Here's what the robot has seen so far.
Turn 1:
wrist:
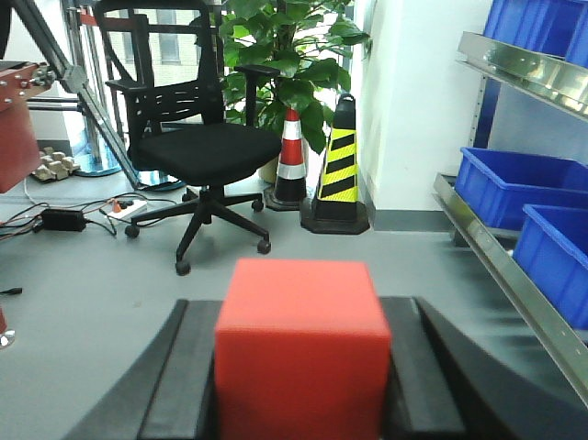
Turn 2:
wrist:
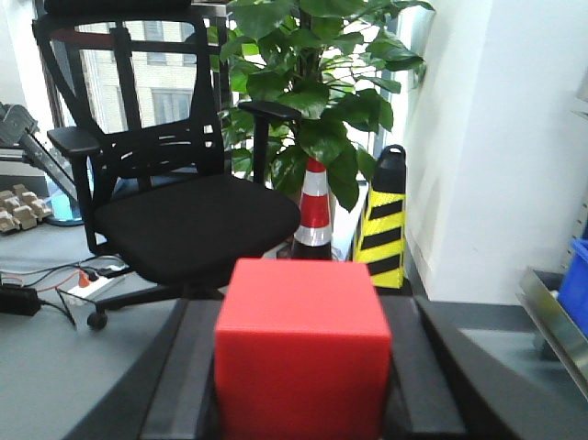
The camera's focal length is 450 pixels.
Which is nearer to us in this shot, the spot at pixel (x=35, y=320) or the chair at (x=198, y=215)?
The chair at (x=198, y=215)

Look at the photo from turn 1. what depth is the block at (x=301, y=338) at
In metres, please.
0.08 m

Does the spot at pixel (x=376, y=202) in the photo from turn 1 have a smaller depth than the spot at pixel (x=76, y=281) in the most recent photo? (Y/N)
N

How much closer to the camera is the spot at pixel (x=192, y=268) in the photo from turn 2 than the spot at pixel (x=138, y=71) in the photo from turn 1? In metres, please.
0.89 m

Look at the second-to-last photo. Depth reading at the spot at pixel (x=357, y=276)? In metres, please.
0.10 m

